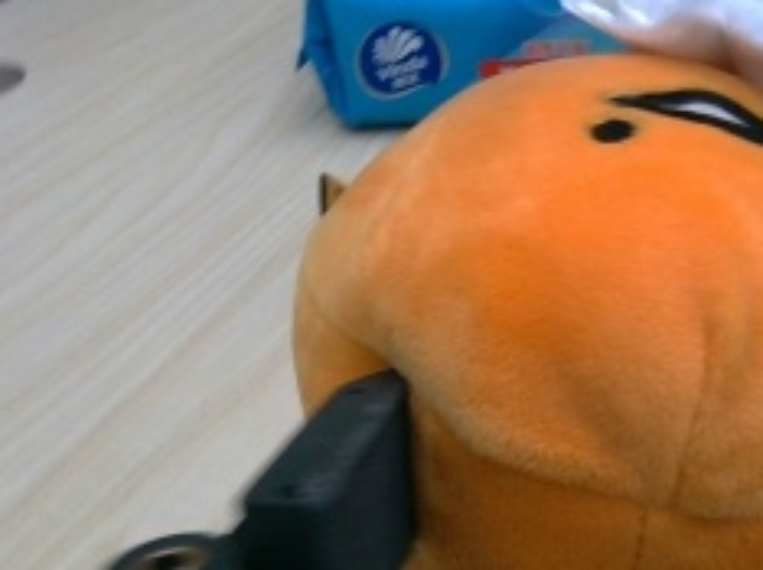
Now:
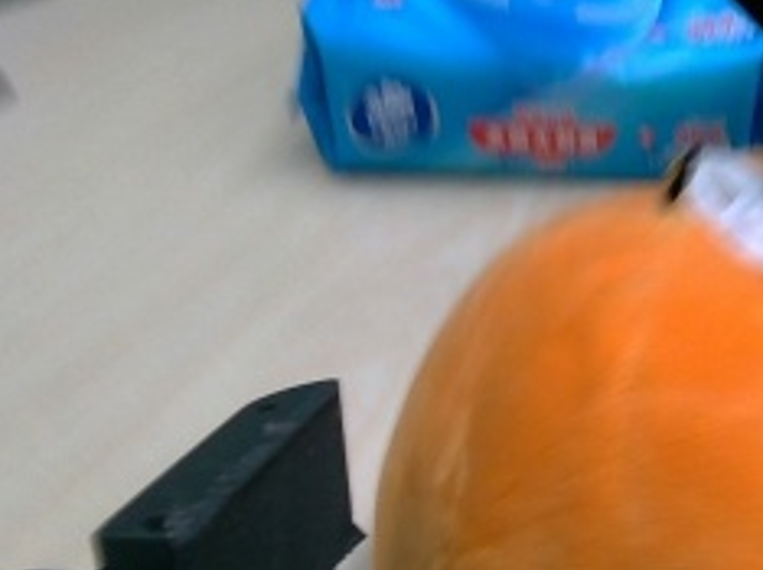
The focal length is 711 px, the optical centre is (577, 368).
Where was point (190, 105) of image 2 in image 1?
[201, 77]
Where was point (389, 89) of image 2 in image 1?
[398, 38]
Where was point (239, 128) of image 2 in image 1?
[251, 95]
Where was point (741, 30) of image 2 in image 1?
out of view
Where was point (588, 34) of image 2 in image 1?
out of view
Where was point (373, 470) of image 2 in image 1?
hidden
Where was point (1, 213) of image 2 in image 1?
[26, 189]
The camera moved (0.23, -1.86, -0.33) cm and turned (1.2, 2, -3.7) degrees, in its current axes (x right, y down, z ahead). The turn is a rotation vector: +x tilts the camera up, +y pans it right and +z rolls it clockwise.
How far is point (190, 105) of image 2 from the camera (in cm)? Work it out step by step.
Same point in image 1: (201, 77)
Lens distortion: small
Corrected for the turn = (201, 77) rotated by (-1.2, -2, 3.7) degrees = (192, 64)
Shift in y = 64 - 105 = -41 px
Pixels from centre = 64 - 368 = -304 px
Depth = (focal length * move down - pixels from centre * move ahead) / shift = (711 * (-1.86) - (-304) * (-0.33)) / (-41) = (-1322.46 - 100.32) / (-41) = -1422.78 / (-41) = 34.7 cm
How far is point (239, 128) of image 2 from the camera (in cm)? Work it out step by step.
Same point in image 1: (251, 95)
Lens distortion: small
Corrected for the turn = (251, 95) rotated by (-1.2, -2, 3.7) degrees = (241, 86)
Shift in y = 86 - 128 = -42 px
Pixels from centre = 86 - 368 = -282 px
Depth = (focal length * move down - pixels from centre * move ahead) / shift = (711 * (-1.86) - (-282) * (-0.33)) / (-42) = (-1322.46 - 93.06) / (-42) = -1415.52 / (-42) = 33.7 cm
